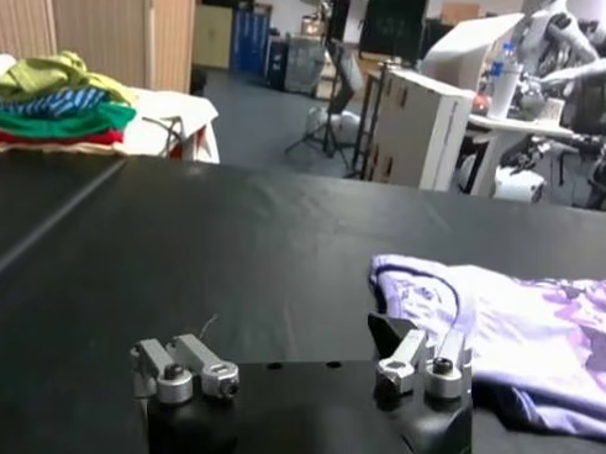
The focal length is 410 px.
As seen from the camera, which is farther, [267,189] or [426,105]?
[426,105]

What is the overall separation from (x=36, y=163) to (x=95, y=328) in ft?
1.39

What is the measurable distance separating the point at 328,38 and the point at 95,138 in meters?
2.91

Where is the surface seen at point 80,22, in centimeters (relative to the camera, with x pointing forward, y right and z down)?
(192.1, -109.4, -100.4)

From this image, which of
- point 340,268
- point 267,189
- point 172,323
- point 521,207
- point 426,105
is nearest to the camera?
point 172,323

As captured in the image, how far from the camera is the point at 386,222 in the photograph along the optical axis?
1.966 ft

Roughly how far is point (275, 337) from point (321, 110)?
3910 millimetres

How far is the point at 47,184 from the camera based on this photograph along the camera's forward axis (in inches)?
21.96

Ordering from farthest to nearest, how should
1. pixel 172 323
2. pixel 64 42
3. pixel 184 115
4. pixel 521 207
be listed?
pixel 64 42 → pixel 184 115 → pixel 521 207 → pixel 172 323

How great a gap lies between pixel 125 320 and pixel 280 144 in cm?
344.4

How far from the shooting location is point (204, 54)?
7458mm

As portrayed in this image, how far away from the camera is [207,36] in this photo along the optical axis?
7.30 meters

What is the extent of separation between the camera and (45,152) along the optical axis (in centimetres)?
65.7

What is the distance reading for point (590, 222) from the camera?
2.340 feet

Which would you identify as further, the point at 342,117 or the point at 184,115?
the point at 342,117

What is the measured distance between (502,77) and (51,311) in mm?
1541

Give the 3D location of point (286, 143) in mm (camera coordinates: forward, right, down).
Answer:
(3757, -155, -769)

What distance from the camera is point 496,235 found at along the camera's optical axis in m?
0.61

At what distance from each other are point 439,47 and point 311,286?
289.4 centimetres

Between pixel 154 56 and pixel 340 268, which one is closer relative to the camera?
pixel 340 268

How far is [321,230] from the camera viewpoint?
0.55m

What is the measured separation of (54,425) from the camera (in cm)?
24.9

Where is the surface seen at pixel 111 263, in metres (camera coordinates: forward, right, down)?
(0.414, -0.202, 0.038)
